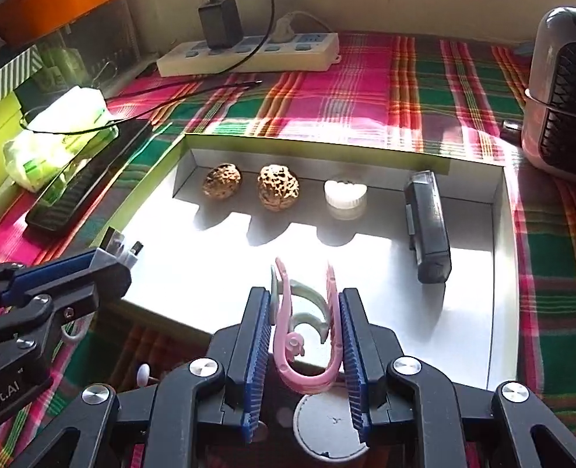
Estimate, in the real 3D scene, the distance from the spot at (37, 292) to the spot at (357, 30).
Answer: That's roughly 52.1 cm.
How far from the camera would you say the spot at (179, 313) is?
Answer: Somewhere near 20.6 cm.
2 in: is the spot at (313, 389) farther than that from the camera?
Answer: yes
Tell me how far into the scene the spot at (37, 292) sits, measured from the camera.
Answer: 11.7 cm from the camera.
